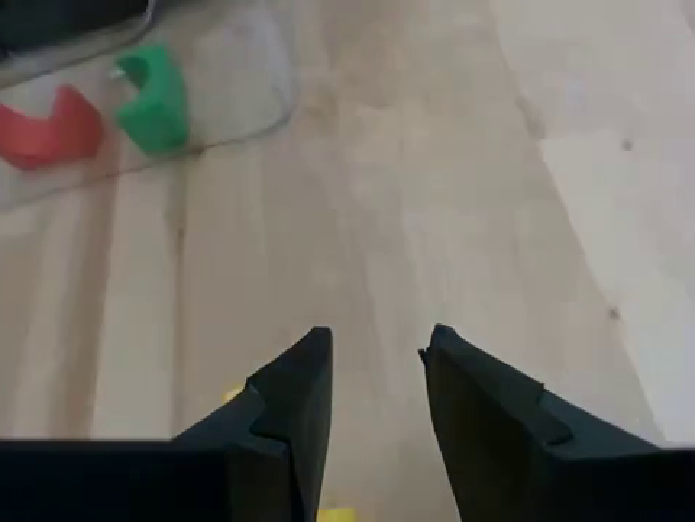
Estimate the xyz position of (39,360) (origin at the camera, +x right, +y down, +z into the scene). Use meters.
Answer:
(-0.162, 0.052, 0.243)

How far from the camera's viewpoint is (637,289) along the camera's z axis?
19.0 cm

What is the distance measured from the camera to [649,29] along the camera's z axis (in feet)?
0.809

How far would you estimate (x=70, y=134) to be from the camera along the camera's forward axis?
0.289 meters

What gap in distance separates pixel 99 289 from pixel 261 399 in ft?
0.732

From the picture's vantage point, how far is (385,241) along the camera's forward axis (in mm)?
227

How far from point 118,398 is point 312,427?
0.620 ft

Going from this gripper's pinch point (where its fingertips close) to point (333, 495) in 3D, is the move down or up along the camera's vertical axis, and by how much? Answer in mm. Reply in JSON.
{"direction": "down", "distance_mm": 72}

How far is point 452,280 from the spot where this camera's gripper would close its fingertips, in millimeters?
108

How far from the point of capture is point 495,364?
86mm

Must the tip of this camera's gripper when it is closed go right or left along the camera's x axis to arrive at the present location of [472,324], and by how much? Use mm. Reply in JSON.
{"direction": "right", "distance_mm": 44}

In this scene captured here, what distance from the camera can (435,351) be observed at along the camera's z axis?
0.097 meters

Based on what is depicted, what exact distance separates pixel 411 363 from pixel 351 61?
18.9 cm

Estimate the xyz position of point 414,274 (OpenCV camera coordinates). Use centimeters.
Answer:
(3.1, 0.6, 21.5)

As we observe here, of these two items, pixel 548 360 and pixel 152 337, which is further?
pixel 152 337

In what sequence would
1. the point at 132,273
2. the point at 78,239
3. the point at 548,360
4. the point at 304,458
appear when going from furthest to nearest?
the point at 78,239 → the point at 132,273 → the point at 548,360 → the point at 304,458

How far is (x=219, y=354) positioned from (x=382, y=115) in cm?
15.4

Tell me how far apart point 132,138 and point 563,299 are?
0.822 feet

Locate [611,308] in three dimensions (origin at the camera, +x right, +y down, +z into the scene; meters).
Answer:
(0.106, 0.019, 0.189)

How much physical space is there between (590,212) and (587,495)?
0.185m

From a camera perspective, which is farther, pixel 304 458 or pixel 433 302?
pixel 433 302

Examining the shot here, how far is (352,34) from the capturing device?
0.980 ft

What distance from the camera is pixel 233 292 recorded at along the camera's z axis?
23.4cm

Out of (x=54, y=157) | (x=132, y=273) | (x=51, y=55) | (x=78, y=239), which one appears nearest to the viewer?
(x=132, y=273)

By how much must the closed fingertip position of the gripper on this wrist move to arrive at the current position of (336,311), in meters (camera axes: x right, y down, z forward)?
(-0.014, 0.004, 0.108)

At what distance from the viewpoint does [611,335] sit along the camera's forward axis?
0.607ft

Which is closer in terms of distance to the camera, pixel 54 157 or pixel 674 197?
pixel 674 197
